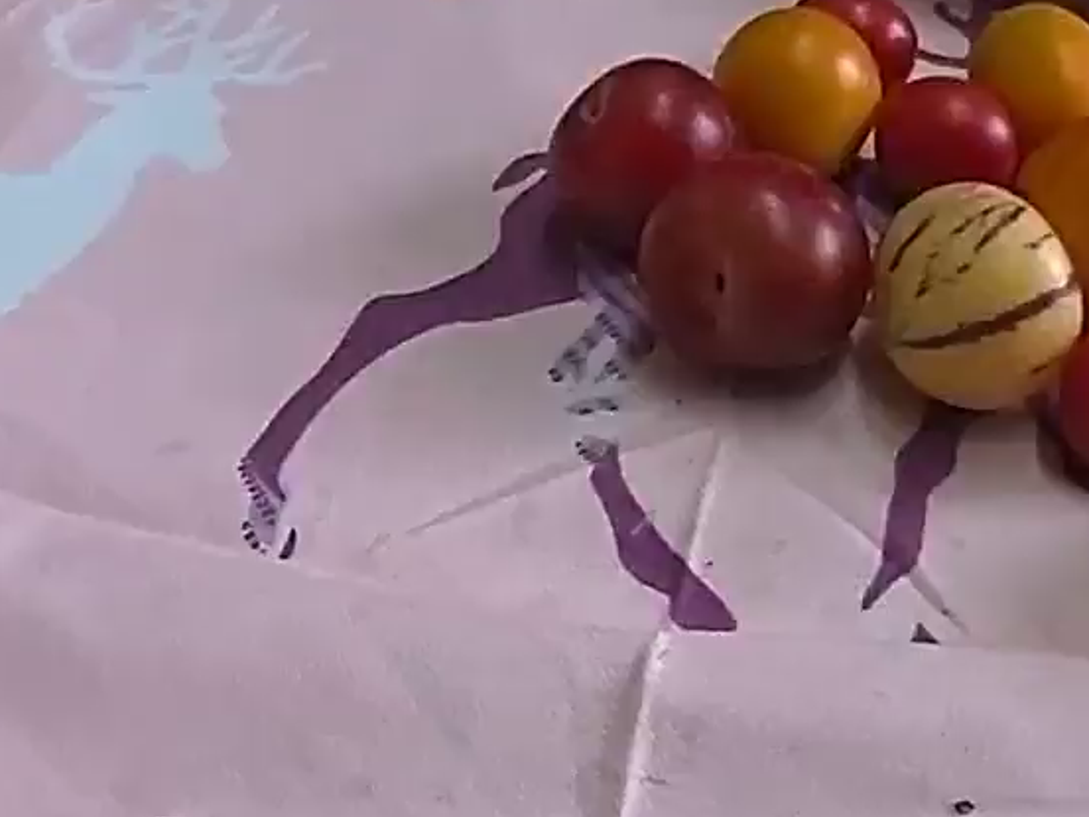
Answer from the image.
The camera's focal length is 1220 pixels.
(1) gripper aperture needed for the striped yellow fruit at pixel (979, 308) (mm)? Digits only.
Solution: 34
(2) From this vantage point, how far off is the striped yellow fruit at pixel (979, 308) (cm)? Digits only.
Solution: 19.5
